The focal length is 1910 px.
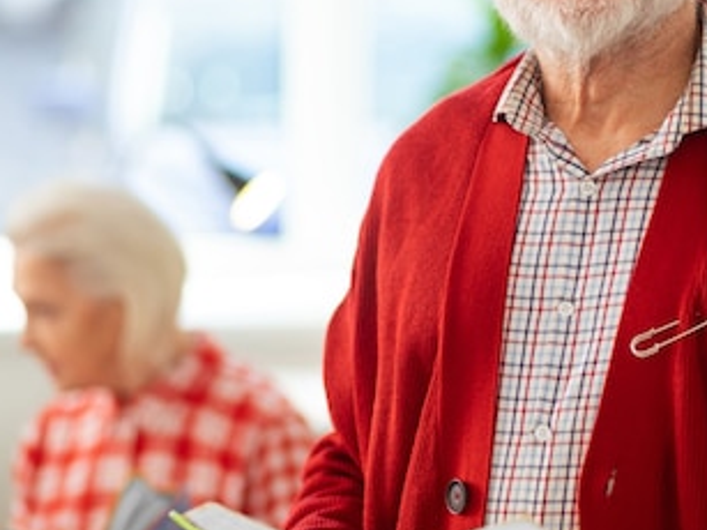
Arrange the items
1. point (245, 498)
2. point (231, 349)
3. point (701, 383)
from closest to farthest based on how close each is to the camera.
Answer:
point (701, 383)
point (245, 498)
point (231, 349)

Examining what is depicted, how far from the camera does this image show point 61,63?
3.81 meters

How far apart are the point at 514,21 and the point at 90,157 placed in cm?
229

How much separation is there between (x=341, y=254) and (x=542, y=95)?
2226 mm

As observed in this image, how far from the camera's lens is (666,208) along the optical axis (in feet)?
5.06

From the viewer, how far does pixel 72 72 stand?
12.5 ft

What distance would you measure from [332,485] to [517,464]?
0.81 ft

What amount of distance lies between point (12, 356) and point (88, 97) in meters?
0.62

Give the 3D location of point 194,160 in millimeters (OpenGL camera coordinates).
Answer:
(-320, 212, -3875)

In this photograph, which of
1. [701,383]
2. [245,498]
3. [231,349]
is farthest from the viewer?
[231,349]

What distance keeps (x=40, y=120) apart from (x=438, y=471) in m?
2.36

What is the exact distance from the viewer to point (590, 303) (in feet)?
5.14

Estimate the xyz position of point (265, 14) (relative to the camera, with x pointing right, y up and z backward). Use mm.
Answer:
(-176, 503, -3852)

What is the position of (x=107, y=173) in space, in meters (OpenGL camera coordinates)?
(-0.49, 0.18, -3.82)

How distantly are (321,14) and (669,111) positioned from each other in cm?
227

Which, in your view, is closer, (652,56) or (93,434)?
(652,56)

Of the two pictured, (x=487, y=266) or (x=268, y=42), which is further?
(x=268, y=42)

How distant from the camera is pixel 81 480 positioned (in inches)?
105

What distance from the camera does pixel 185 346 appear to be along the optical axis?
8.90 ft

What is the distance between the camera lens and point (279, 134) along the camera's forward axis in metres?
3.90

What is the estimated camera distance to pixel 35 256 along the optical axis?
264 cm

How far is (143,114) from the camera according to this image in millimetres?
3837
